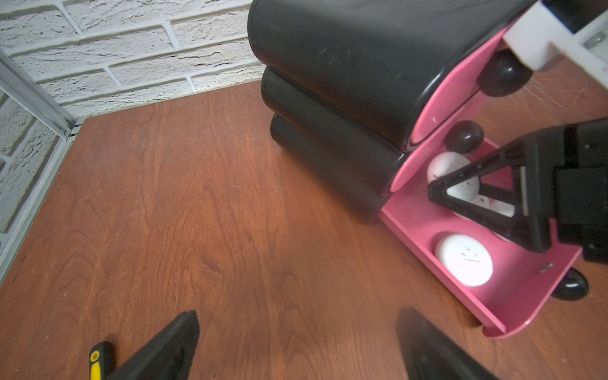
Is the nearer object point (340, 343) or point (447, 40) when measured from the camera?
point (447, 40)

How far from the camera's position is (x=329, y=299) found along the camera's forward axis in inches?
8.99

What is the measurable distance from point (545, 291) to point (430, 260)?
0.085 m

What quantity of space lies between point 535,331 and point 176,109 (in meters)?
0.598

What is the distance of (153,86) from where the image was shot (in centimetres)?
46.7

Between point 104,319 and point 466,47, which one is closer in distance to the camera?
point 466,47

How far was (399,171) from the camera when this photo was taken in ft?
0.575

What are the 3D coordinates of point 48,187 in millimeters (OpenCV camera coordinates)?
(-450, -4, 365)

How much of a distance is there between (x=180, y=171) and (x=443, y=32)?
0.359 metres

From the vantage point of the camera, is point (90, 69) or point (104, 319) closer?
point (104, 319)

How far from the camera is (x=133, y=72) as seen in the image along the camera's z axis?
0.439 meters

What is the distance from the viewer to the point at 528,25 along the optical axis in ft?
0.451

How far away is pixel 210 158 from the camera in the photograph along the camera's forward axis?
13.82 inches

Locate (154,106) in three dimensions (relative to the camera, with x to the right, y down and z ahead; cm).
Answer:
(-31.3, -16.3, 44.3)

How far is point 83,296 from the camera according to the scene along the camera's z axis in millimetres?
247

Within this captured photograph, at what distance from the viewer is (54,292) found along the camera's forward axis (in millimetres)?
252

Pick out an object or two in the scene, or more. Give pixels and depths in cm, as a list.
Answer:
- drawer (329, 81): 16.9 cm
- yellow-and-black screwdriver (97, 358): 19.7 cm

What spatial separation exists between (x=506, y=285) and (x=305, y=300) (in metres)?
0.204
